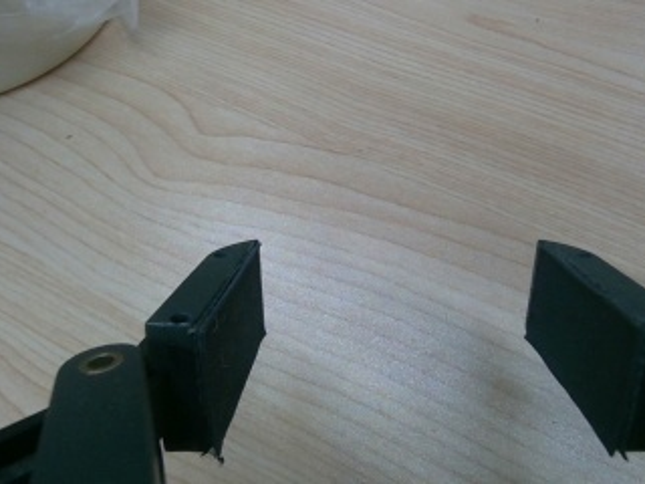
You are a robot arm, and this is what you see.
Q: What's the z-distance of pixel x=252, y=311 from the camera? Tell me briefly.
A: 92mm, roughly.
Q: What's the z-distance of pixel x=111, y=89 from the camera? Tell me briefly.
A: 198mm, roughly.
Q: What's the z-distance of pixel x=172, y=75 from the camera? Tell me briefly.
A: 197mm, roughly.
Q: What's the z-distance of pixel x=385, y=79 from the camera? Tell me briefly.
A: 177mm, roughly.
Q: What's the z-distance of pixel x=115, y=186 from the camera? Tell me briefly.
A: 172mm, roughly.
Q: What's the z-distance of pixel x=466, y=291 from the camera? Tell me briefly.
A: 131mm, roughly.
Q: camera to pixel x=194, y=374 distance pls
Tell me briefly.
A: Around 68mm.
